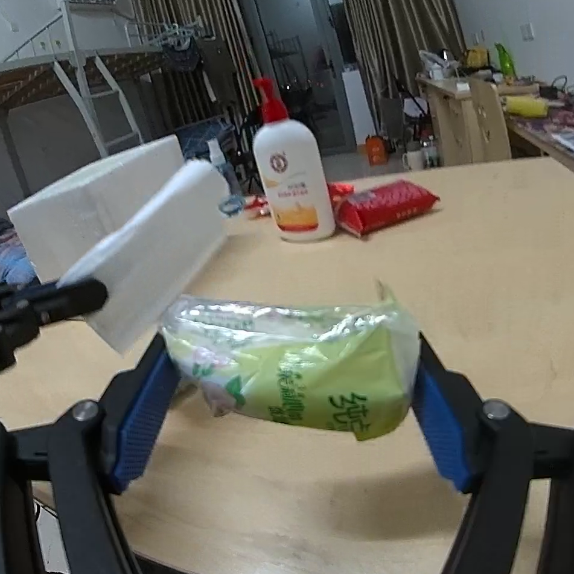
Question: If someone blew on the red packet at (384, 206) from the side facing away from the middle of the photo, which way would it drift in the image, right or left?
1) right 2) left
Answer: 2)

Question: If the robot grabbed at the view's centre and missed the red packet at (384, 206), which way should the next attempt move, left or right?
1) left 2) right
Answer: 2)

Question: Someone ordered these by distance from the lens, farthest first: the red packet at (384, 206), then the green plastic tissue pack. Is that wrong or correct?
1) correct 2) wrong
Answer: 1)

Question: For which would a laser rangefinder at the camera measure a longer light flight time: the red packet at (384, 206) or the green plastic tissue pack?
1) the red packet 2) the green plastic tissue pack
Answer: 1)

Question: If your eyes travel up the frame, which of the green plastic tissue pack or the red packet at (384, 206) is the final one they meet?
1) the green plastic tissue pack 2) the red packet
Answer: 2)

